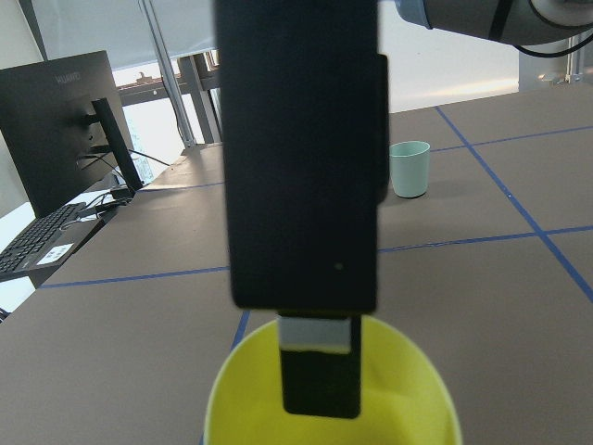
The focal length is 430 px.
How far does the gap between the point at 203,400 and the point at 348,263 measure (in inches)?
16.11

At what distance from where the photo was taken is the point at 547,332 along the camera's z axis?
437mm

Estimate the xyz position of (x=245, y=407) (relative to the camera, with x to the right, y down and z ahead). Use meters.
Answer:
(-0.018, 0.065, 0.152)

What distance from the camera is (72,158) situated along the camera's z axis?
1079 mm

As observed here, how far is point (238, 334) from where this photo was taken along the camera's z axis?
0.527 m

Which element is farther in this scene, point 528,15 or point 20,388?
point 20,388

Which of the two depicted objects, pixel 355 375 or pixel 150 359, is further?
pixel 150 359

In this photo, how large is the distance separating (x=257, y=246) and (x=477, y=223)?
2.058ft

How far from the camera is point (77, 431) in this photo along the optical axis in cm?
43.8

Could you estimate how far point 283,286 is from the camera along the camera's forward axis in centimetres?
9.1

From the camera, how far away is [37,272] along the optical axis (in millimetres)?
900

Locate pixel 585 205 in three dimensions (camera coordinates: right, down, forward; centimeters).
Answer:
(42.8, -2.8, 63.6)

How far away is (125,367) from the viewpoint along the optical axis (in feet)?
1.679

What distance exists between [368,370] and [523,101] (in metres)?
1.218

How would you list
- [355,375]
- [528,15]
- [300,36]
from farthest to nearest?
[528,15] → [355,375] → [300,36]

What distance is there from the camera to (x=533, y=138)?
91.0cm

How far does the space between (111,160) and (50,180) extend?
261mm

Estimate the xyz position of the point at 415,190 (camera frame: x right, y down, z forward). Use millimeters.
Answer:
(211, -60, 763)

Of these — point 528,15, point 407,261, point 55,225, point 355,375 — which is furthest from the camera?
point 55,225

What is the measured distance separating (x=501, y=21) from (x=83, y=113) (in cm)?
109.5

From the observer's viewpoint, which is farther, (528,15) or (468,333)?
(468,333)

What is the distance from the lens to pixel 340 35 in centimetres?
7.9

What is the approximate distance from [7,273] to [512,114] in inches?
51.08
